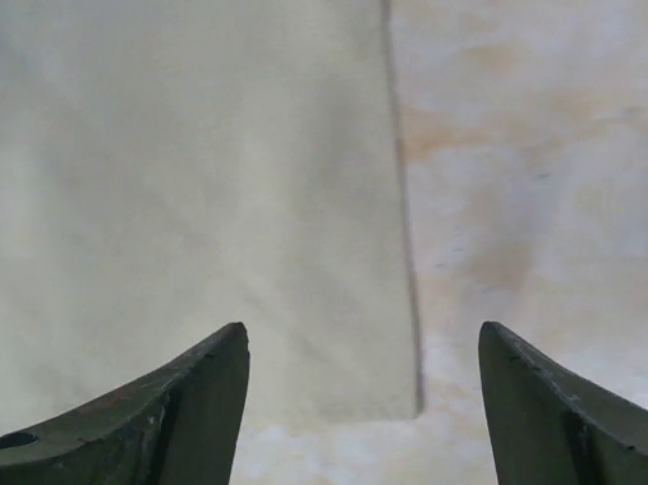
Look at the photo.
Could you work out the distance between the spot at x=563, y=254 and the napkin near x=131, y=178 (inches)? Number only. 9.9
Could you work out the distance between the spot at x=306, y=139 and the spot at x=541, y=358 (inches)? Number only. 8.5
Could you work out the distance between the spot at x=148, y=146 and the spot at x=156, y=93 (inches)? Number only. 1.2
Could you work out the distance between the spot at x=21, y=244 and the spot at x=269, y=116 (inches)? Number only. 7.8
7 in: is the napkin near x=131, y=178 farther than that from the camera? yes
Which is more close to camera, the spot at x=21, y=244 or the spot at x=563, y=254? spot at x=563, y=254
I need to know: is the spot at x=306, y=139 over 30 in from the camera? no
